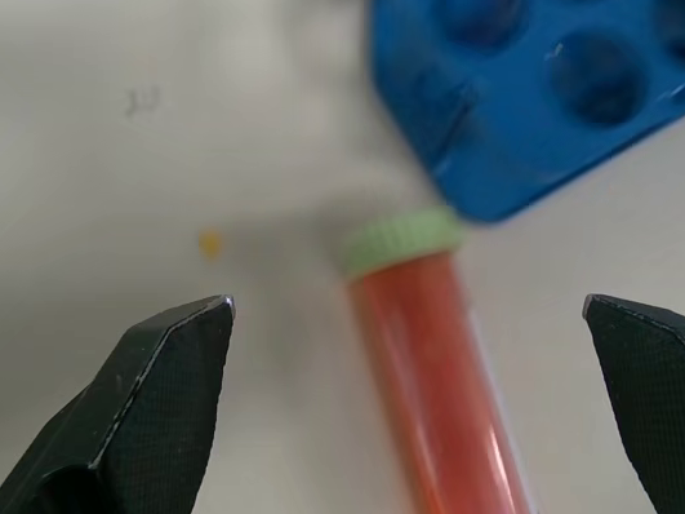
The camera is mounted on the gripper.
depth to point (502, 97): 13.4 cm
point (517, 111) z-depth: 13.4 cm
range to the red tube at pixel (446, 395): 13.3 cm
